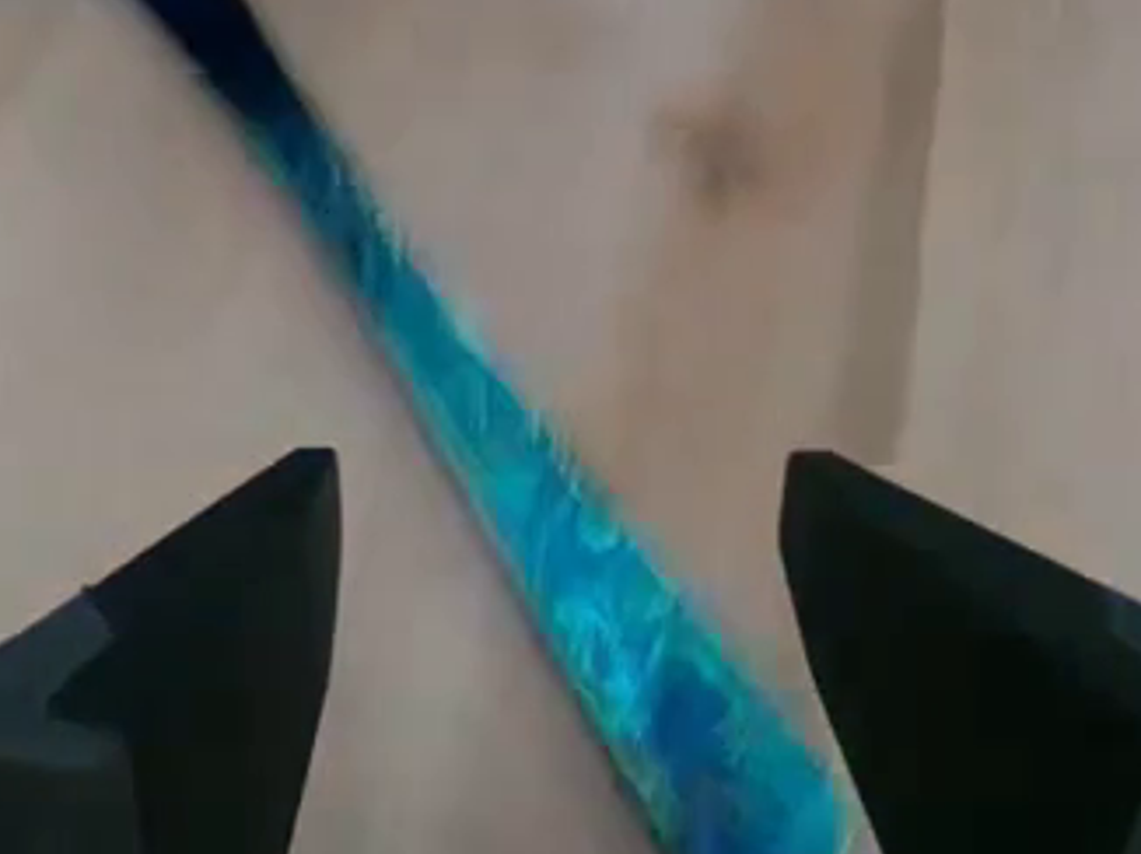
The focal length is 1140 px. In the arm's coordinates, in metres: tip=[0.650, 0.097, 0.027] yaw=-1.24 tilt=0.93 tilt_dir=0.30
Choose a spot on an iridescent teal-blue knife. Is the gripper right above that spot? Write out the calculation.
Iridescent teal-blue knife: pixel (505, 470)
Where the gripper would land: (542, 605)
Gap right in the picture ≈ -0.004 m
Gap up in the picture ≈ 0.017 m
Picture right, in the arm's axes = (cos(yaw), sin(yaw)) = (cos(-1.24), sin(-1.24)) = (0.325, -0.946)
Picture up, in the arm's axes = (-sin(yaw), cos(yaw)) = (0.946, 0.325)
Move = gap right · picture right + gap up · picture up = -0.004 · (0.325, -0.946) + 0.017 · (0.946, 0.325) = (0.015, 0.009) m
Target = tip + move = (0.650, 0.097) + (0.015, 0.009) = (0.665, 0.106) m
Distance to move = √(0.015² + 0.009²) = 0.017 m
Lined up (within 0.02 m)? 0.017 < 0.02, so yes
